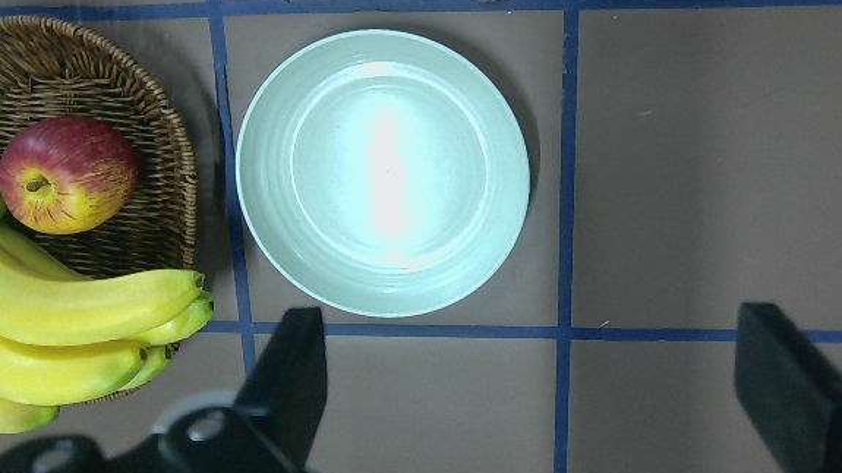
Operator: Looking at the picture, what's the actual width of the plate located at (382, 166)?
[a] 3.9 inches
[b] 7.7 inches
[c] 1.9 inches
Robot: b
Operator: Estimate the distance between the camera and the plate located at (382, 166).
[a] 69.7 inches
[b] 135.0 inches
[c] 35.9 inches
[d] 18.6 inches
Robot: d
